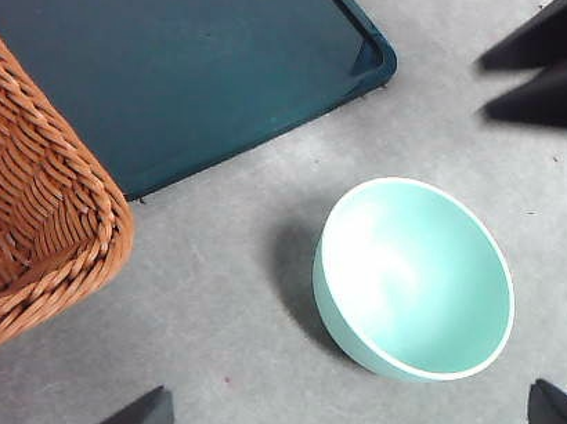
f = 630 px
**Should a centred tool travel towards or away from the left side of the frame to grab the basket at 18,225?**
towards

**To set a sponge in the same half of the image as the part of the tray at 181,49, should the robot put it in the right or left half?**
left

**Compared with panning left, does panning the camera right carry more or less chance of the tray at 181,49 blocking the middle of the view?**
less

